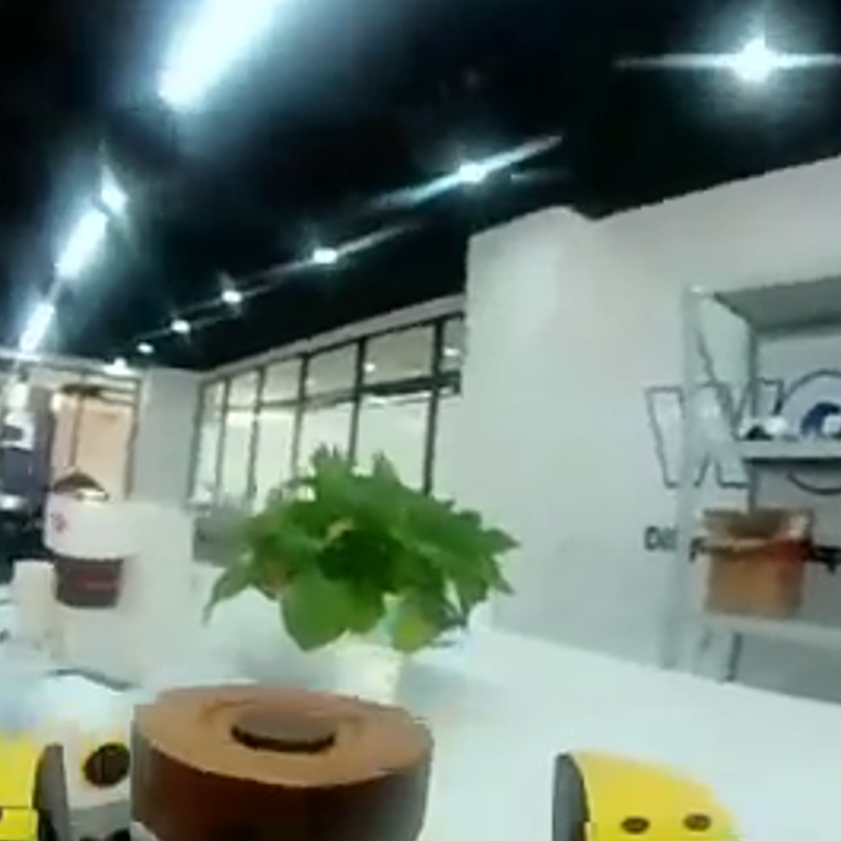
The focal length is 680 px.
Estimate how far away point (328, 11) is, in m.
2.292
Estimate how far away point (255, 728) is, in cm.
15.7
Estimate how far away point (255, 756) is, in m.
0.141
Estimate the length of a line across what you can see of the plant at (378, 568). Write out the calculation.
True size ≈ 28.8 cm
Endpoints: (257, 514), (472, 610)
Size in pixels = √((472 - 257)² + (610 - 514)²) = 235 px
